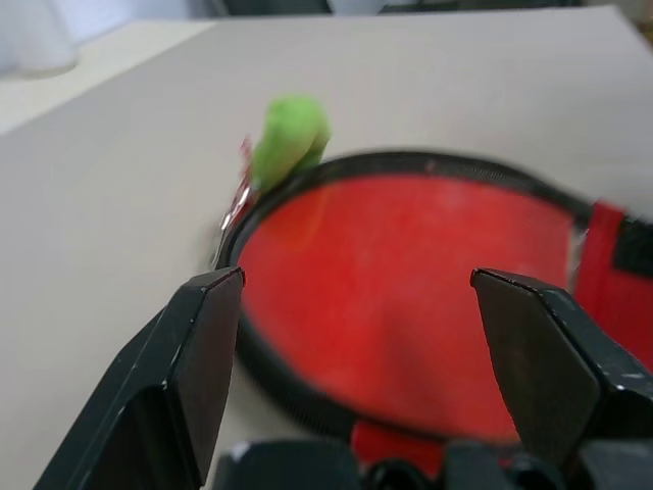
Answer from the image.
The spot at pixel x=289, y=371 is how far from the camera (metres)?
Answer:
0.141
Tell me how far into the scene the case @ x=408, y=287 sits, measured from the camera. Use metres.
Answer:
0.174
Is the separation between the spot at pixel x=490, y=249 and the camera under 0.4m?
Answer:
Yes
